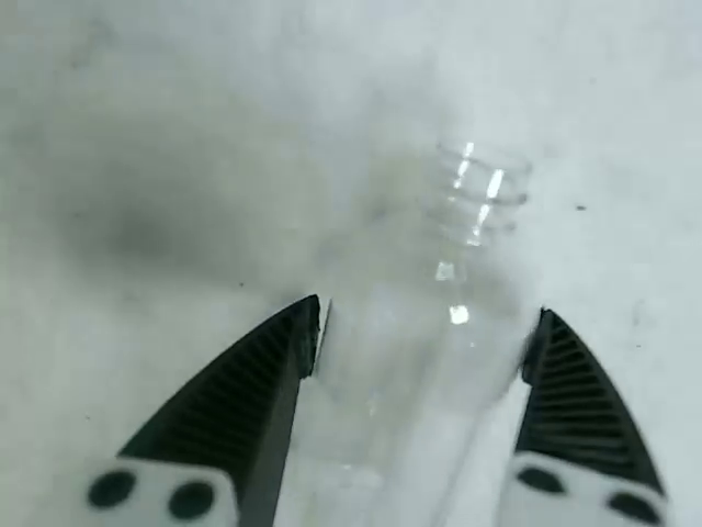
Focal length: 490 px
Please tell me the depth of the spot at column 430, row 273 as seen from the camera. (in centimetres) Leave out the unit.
13.2
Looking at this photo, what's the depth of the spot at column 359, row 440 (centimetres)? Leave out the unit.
15.3
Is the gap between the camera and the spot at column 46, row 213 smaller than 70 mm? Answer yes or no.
no
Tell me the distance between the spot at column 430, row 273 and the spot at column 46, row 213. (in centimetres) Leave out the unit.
10.3
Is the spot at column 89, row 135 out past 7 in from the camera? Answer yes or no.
no
